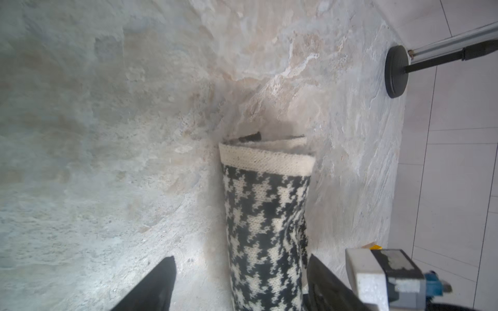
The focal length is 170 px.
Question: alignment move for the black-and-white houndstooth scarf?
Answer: 20 millimetres to the right; 14 millimetres up

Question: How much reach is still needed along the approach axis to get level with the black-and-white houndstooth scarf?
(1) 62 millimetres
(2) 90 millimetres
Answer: 1

